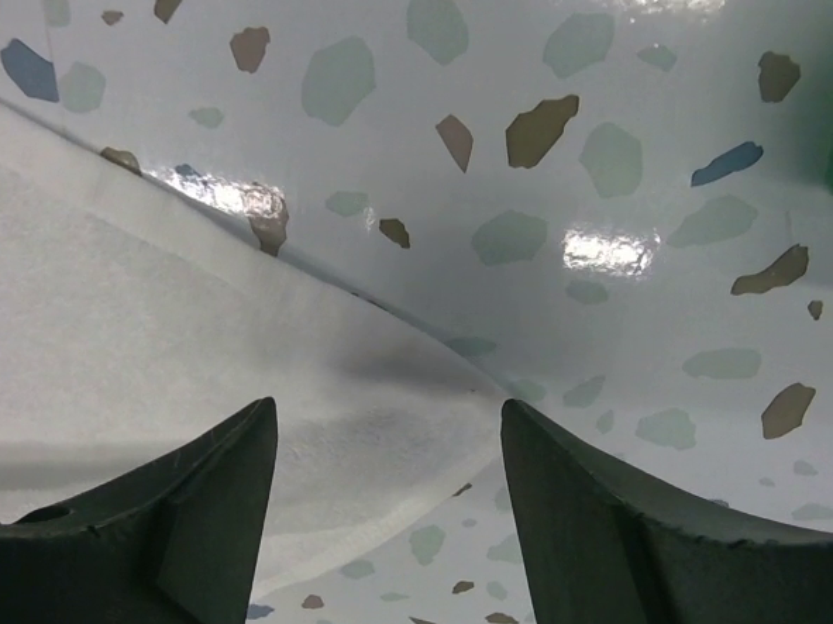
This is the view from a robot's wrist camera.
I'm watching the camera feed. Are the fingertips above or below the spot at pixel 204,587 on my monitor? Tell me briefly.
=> The fingertips appear above the spot at pixel 204,587 in the shot.
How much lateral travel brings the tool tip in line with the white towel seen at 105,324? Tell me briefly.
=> Looks like 90 mm left.
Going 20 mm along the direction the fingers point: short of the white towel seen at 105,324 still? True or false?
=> True
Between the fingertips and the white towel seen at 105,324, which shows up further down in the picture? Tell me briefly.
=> In the picture, the fingertips appear further down.
